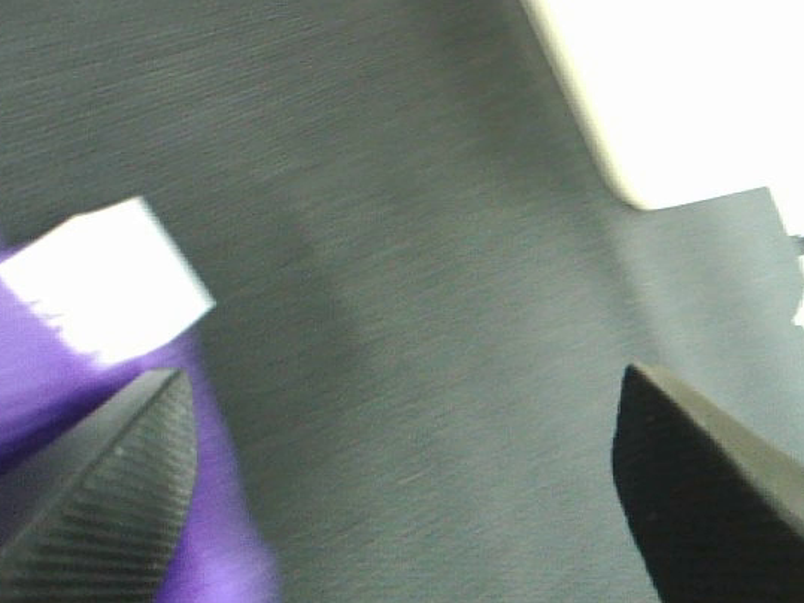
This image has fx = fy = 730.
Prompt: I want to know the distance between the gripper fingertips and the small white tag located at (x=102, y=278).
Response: approx. 6.3cm

